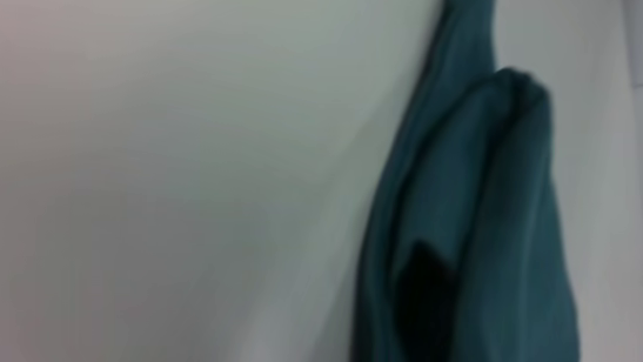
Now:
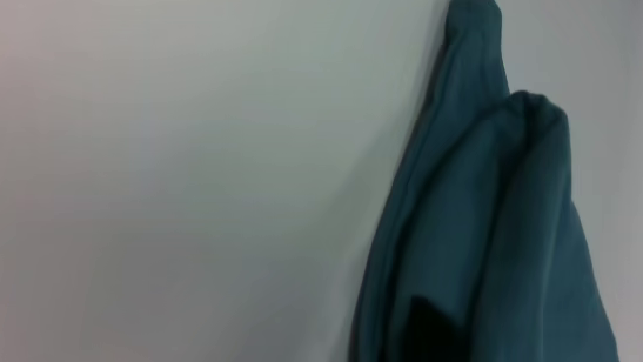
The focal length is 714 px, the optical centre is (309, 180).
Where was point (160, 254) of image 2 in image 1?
[206, 178]
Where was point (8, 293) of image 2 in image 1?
[92, 193]
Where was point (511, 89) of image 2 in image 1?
[500, 65]
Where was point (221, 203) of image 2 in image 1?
[255, 140]
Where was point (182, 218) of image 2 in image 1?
[224, 148]
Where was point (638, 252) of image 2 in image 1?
[598, 235]
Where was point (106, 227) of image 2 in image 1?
[166, 147]
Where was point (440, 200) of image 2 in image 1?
[436, 159]
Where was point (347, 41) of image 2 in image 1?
[361, 6]
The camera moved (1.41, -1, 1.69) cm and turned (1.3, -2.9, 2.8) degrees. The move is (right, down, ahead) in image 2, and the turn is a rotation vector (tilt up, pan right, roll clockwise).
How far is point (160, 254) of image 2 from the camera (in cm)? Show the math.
Match in image 1: (206, 178)
Lens distortion: small
Corrected for the turn = (206, 178) rotated by (-1.3, 2.9, -2.8) degrees = (243, 198)
Shift in x = 243 - 160 = 83 px
Pixels from centre = 243 - 309 = -66 px
Depth = (focal length · move right - pixels from centre · move ahead) / shift = (714 · 1.41 - (-66) · 1.69) / 83 = (1006.74 - (-111.54)) / 83 = 1118.28 / 83 = 13.5 cm
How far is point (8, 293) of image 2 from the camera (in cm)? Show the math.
Match in image 1: (92, 193)
Lens distortion: small
Corrected for the turn = (92, 193) rotated by (-1.3, 2.9, -2.8) degrees = (132, 218)
Shift in x = 132 - 8 = 124 px
Pixels from centre = 132 - 309 = -177 px
Depth = (focal length · move right - pixels from centre · move ahead) / shift = (714 · 1.41 - (-177) · 1.69) / 124 = (1006.74 - (-299.13)) / 124 = 1305.87 / 124 = 10.5 cm
